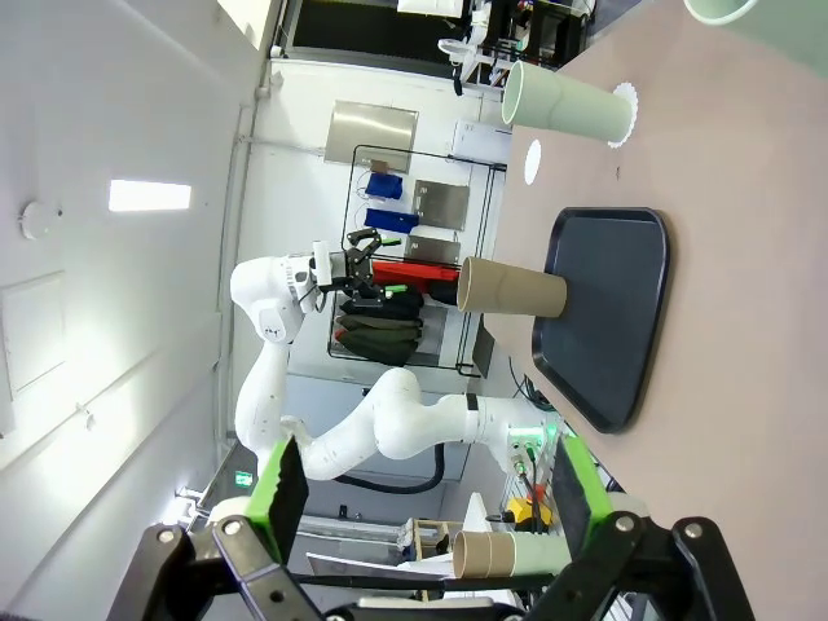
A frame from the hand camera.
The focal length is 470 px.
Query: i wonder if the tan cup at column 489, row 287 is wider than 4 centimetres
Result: yes
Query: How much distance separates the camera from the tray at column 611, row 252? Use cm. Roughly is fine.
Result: 57 centimetres
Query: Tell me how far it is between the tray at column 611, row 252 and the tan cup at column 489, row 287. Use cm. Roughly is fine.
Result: 18 centimetres
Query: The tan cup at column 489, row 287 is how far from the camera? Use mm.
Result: 668 millimetres
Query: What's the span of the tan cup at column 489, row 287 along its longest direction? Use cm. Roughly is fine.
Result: 17 centimetres
